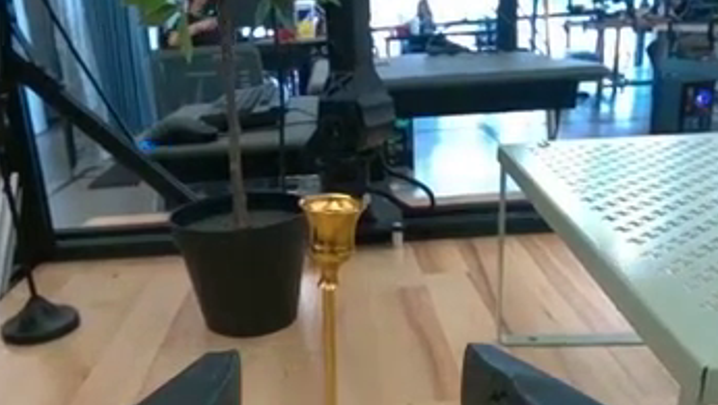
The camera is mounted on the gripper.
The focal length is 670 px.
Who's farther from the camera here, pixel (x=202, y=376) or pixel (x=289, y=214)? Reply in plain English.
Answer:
Seen from the camera, of pixel (x=202, y=376) and pixel (x=289, y=214) the further one is pixel (x=289, y=214).
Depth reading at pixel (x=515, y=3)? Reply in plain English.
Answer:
Pixel (x=515, y=3) lies at roughly 149.5 centimetres from the camera.
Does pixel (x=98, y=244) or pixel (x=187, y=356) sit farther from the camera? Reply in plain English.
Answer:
Of the two, pixel (x=98, y=244) and pixel (x=187, y=356), the farther is pixel (x=98, y=244).
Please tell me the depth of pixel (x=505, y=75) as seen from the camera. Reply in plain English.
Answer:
The distance between the lens and pixel (x=505, y=75) is 105.4 centimetres.
